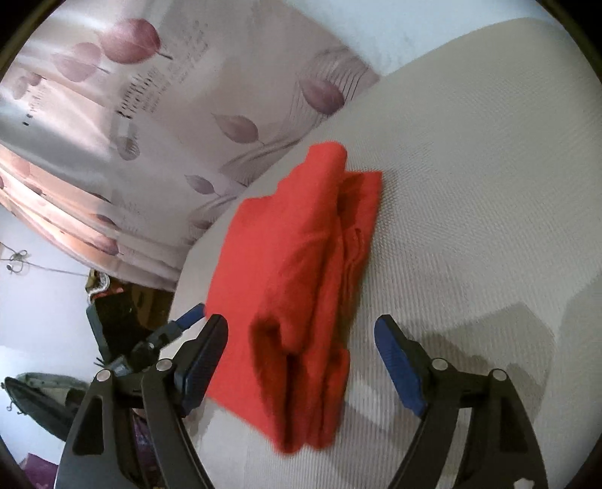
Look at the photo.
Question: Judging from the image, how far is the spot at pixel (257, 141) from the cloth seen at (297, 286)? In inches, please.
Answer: Around 13.7 in.

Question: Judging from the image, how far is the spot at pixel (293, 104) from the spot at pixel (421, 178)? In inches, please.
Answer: Around 10.8 in.

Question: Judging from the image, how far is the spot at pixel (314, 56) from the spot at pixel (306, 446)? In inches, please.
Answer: Around 17.7 in.

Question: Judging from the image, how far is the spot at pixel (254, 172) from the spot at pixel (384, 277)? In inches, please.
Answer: Around 15.6 in.

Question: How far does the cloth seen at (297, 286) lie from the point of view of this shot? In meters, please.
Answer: Around 0.143 m.

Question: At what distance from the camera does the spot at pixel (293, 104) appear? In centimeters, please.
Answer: Around 32.5 cm.

